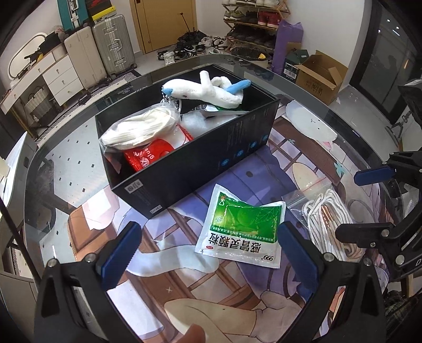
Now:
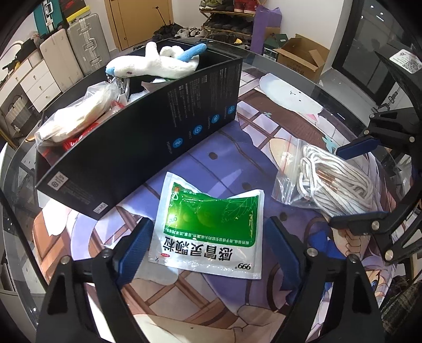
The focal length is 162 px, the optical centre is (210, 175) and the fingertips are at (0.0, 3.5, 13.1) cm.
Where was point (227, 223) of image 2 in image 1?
[259, 224]
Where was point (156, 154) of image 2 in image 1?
[207, 170]
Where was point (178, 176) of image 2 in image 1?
[224, 188]
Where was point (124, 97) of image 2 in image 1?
[179, 117]
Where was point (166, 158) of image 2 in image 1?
[214, 173]
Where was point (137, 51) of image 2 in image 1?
[191, 76]
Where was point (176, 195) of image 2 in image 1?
[223, 201]
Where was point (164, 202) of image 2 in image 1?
[212, 207]
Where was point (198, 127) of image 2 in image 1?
[241, 151]
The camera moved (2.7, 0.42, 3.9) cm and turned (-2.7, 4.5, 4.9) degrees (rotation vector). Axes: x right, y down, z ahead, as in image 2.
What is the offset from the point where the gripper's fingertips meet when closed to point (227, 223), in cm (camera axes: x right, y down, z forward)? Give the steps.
In image 1: (259, 224)
Lens distortion: too large to triangulate
Depth ≈ 10.9 cm
Right of the camera = (x − centre x) × depth ÷ focal length = (227 − 210) × 10.9 ÷ 162 = 1.1 cm
Down from the camera = (y − centre y) × depth ÷ focal length = (223 − 175) × 10.9 ÷ 162 = 3.2 cm
From the fingertips = (right, down, depth) − fingertips = (1.1, 3.2, 10.9) − (0.0, 3.5, 13.1) = (1.1, -0.3, -2.2) cm
Between the fingers? yes
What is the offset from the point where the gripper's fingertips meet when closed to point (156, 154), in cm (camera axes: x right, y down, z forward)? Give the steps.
In image 1: (207, 170)
Lens distortion: too large to triangulate
Depth ≈ 11.8 cm
Right of the camera ≈ -4.1 cm
Down from the camera ≈ -1.6 cm
From the fingertips = (right, down, depth) − fingertips = (-4.1, -1.6, 11.8) − (0.0, 3.5, 13.1) = (-4.1, -5.1, -1.3) cm
Between the fingers? no
